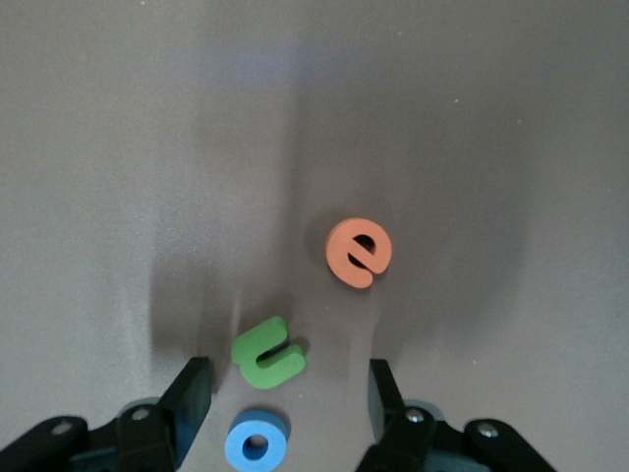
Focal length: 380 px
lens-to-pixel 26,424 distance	15.3 centimeters.
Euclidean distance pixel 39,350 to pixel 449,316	16.8 centimeters.
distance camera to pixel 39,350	14.9 centimeters.
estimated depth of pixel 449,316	16.2 centimeters.
